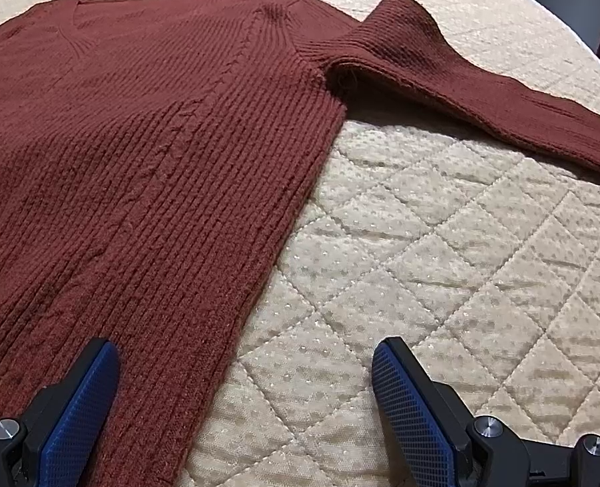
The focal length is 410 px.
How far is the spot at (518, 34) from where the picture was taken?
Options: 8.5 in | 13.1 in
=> 13.1 in
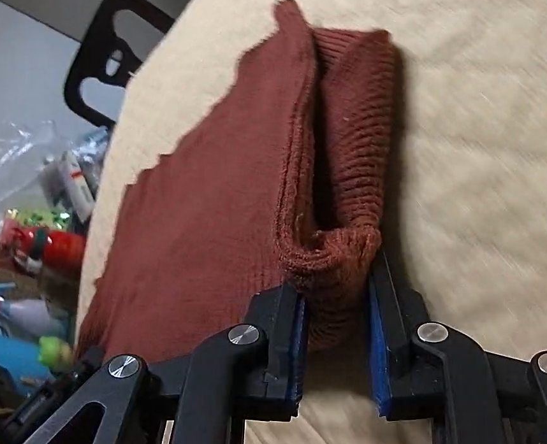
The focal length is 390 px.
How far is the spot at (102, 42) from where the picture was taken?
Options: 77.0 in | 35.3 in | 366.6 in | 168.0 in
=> 35.3 in
